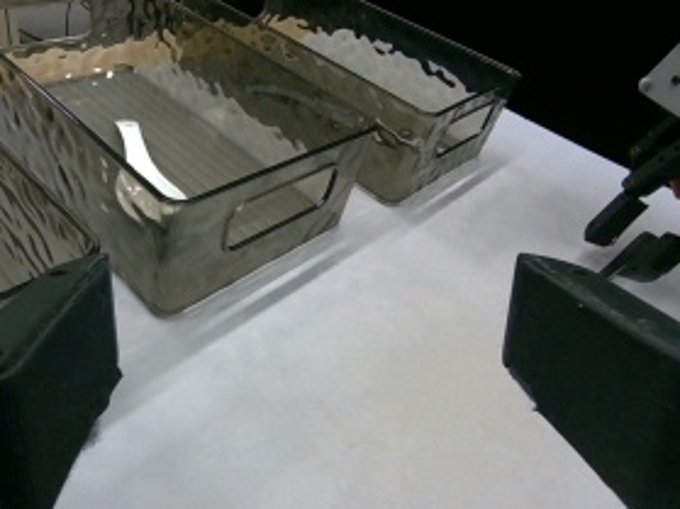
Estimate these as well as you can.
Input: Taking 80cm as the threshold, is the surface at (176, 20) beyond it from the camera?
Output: no
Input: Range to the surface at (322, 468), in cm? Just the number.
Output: 22.9
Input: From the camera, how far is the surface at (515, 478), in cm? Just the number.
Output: 25.5
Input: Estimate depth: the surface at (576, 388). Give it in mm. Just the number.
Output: 82
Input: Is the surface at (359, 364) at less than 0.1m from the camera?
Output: no
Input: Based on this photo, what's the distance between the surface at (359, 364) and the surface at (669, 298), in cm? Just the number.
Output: 25.2
